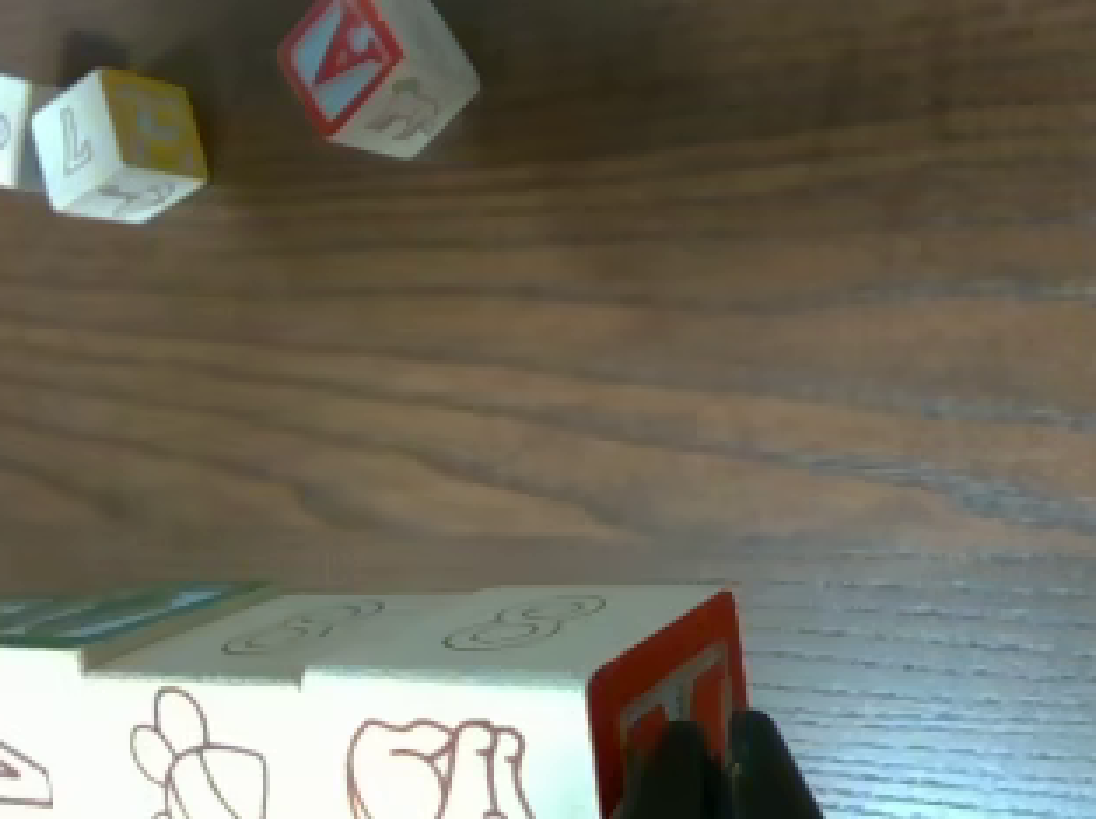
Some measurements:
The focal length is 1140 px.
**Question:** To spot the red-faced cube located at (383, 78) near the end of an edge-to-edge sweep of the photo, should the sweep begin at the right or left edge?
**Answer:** Right

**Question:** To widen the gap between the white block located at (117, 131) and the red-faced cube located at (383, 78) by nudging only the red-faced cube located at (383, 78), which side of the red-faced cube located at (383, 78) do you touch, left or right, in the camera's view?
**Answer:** Left

